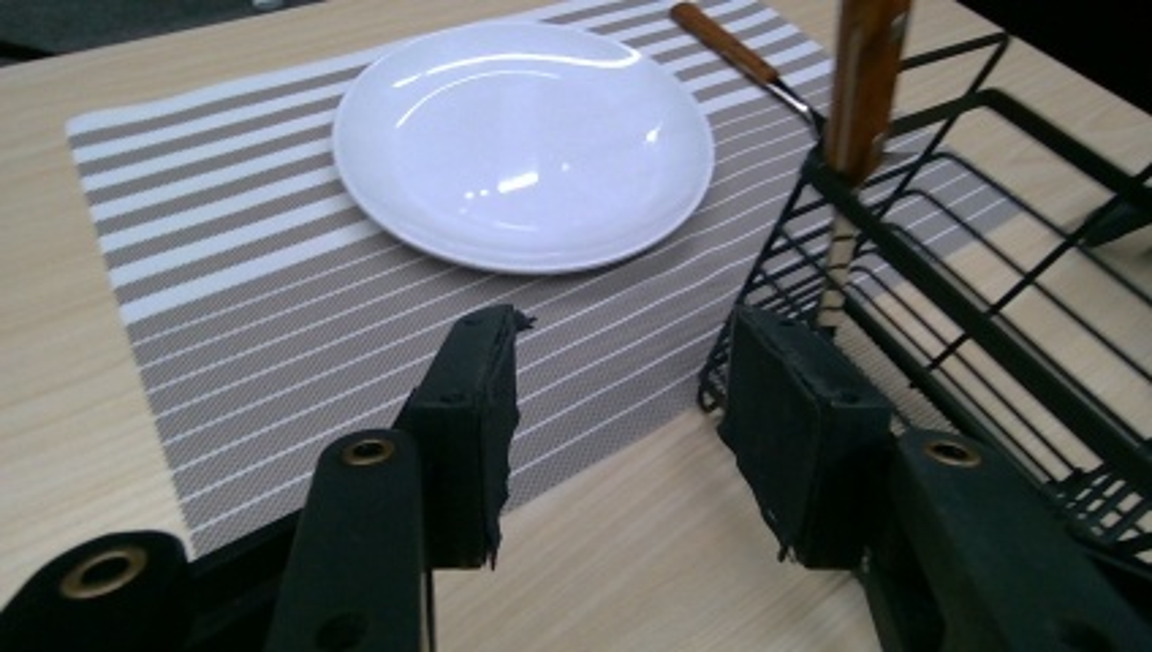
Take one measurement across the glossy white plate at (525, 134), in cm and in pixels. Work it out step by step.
Actual span: about 19.9 cm
Edges: (332, 146), (713, 146)
Span in the image = 713 - 332 = 381 px
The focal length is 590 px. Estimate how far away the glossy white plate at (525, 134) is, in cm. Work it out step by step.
Depth = focal length * actual span / span in the image = 590 * 19.9 / 381 = 30.8 cm
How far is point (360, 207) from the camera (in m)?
0.298
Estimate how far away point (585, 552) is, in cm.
21.6
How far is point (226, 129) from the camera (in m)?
0.322
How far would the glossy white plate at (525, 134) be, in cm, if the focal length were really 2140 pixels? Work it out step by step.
Depth = focal length * actual span / span in the image = 2140 * 19.9 / 381 = 111.8 cm
